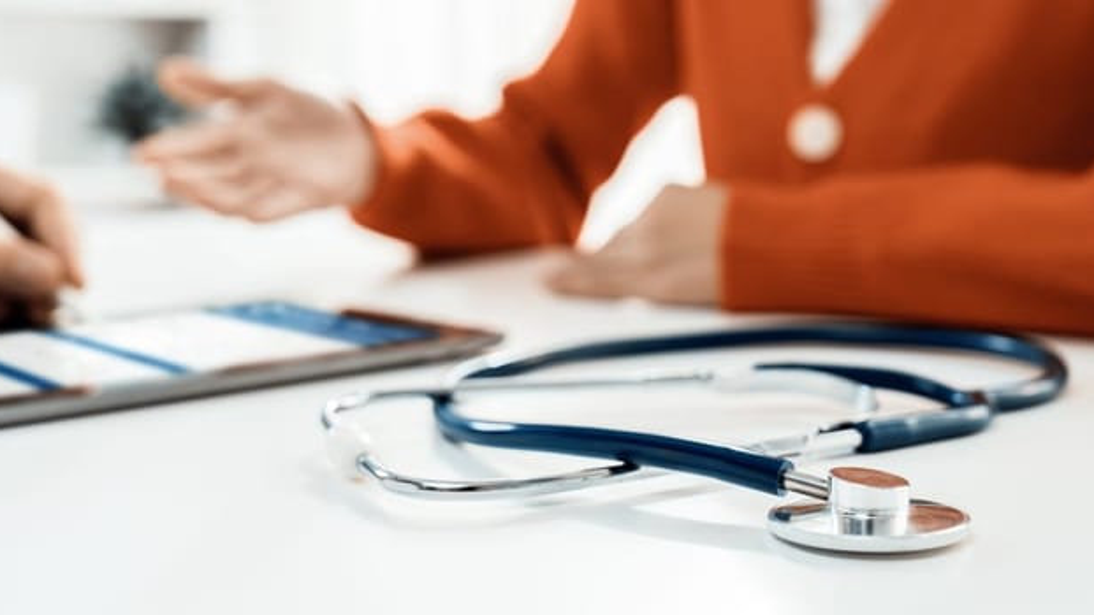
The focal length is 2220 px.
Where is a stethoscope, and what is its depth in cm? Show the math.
Location: (755, 464)
Edges: (328, 433), (1061, 390)
Span in the image = √((1061 − 328)² + (433 − 390)²) = 734 px
Actual span ≈ 17.8 cm
Depth = focal length × actual span ÷ span in the image = 2220 × 17.8 ÷ 734 = 53.8 cm
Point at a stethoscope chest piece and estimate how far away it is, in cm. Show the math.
Location: (869, 517)
Edges: (765, 515), (968, 520)
Span in the image = √((968 − 765)² + (520 − 515)²) = 203 px
Actual span ≈ 4.4 cm
Depth = focal length × actual span ÷ span in the image = 2220 × 4.4 ÷ 203 = 48.1 cm
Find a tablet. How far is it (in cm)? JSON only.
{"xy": [85, 366], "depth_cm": 67.8}
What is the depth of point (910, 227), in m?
0.835
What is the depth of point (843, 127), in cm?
101.6
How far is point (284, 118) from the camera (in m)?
1.015
